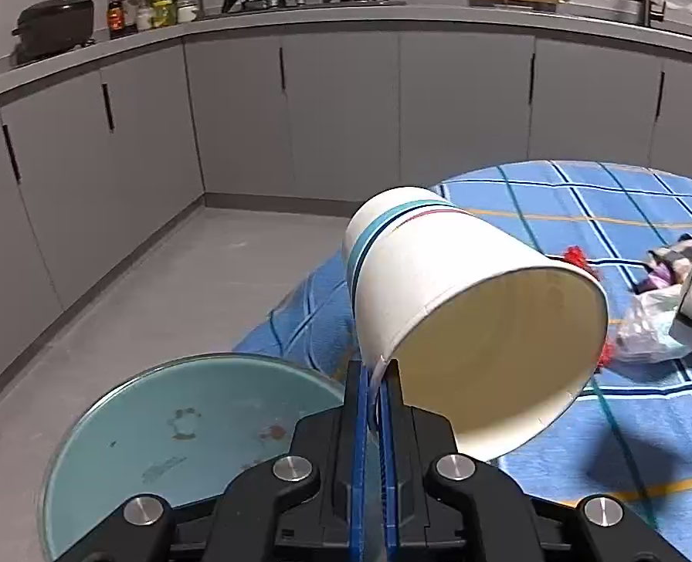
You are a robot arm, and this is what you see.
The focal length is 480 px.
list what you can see A paper cup, a gripper, a round pale-green container, a blue plaid tablecloth, a clear plastic bag, grey cabinets, some jars and a black appliance on the counter.
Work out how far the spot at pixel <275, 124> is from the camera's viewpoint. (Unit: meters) 1.66 m
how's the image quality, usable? Yes, well lit and fairly sharp.
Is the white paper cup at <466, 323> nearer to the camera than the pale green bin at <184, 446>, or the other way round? The white paper cup
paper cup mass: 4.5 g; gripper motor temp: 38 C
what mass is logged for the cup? The cup's mass is logged as 4.5 g.
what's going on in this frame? A black gripper holds a tipped paper cup by its rim in a kitchen, beside a round pale-green container and a table with a blue plaid cloth.
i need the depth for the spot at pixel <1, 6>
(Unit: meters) 1.20 m
